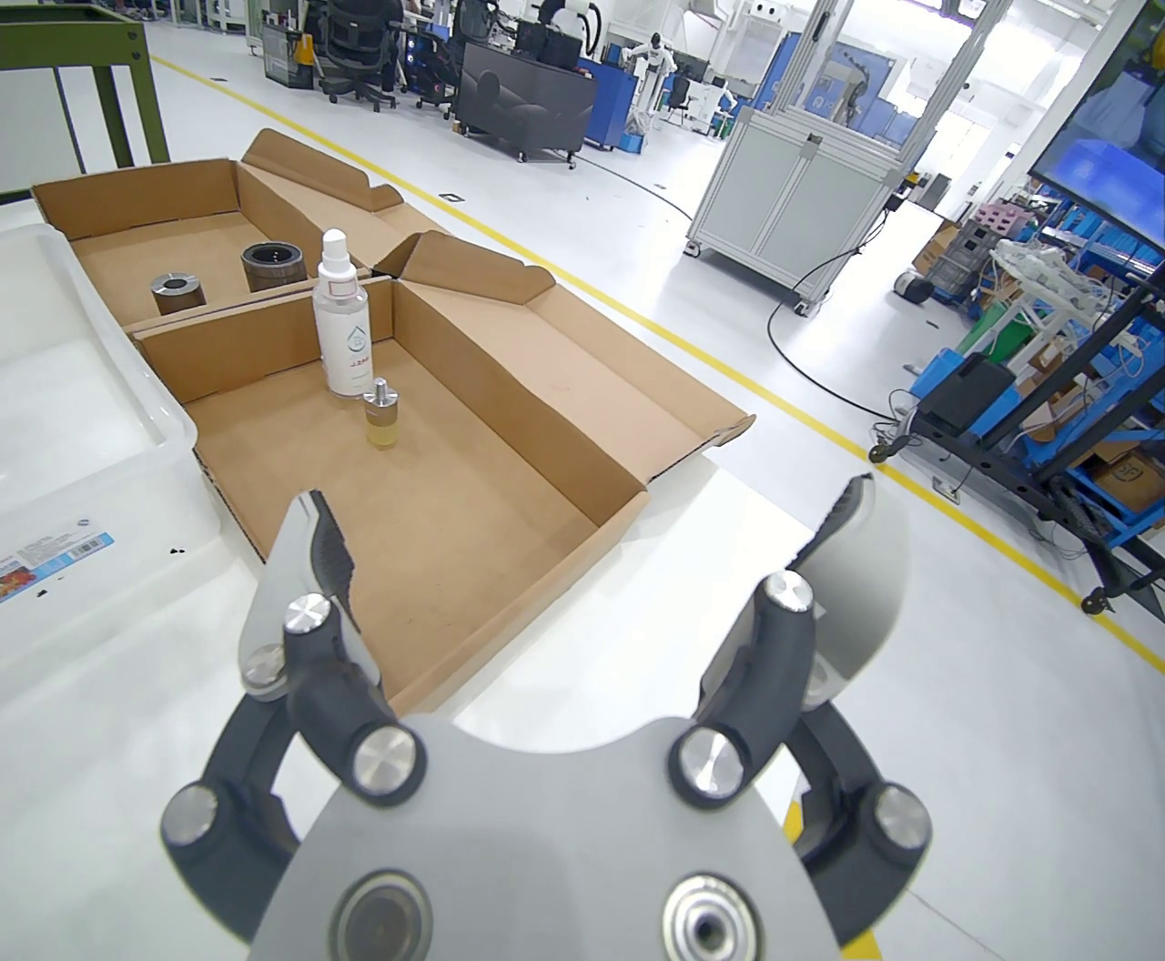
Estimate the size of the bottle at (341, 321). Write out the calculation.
Real size ~ 14.2 cm
Endpoints: (333, 228), (349, 397)
Size in the image = sqrt((349 - 333)**2 + (397 - 228)**2) = 170 px
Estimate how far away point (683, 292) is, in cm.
243.2
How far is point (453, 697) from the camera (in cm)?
26.6
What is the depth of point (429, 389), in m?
0.432
